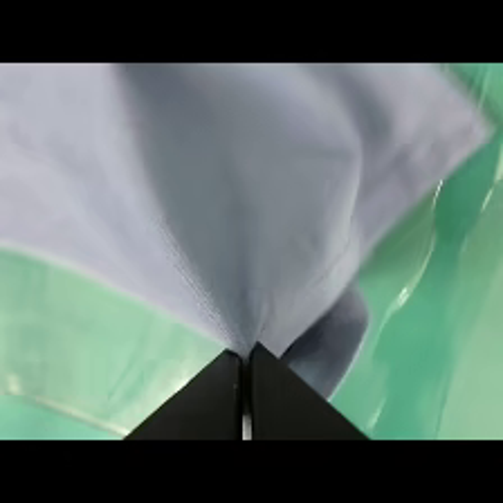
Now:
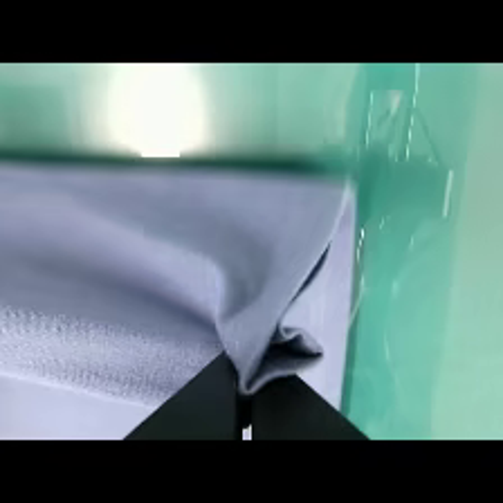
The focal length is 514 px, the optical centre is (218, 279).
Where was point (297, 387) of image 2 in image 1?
on the gripper
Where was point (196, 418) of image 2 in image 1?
on the gripper
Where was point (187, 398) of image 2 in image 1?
on the gripper
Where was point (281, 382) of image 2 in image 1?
on the gripper
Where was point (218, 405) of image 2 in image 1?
on the gripper
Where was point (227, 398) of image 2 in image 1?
on the gripper
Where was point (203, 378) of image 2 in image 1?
on the gripper
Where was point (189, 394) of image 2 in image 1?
on the gripper
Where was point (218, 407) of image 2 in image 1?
on the gripper
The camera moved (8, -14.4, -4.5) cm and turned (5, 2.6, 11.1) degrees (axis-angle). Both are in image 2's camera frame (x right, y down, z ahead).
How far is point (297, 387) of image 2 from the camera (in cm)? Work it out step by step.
Same point in image 1: it moves with the camera, so can't triangulate
Depth by eye ≈ 13.1 cm
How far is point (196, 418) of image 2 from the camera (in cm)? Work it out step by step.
Same point in image 1: it moves with the camera, so can't triangulate
Depth by eye ≈ 11.3 cm
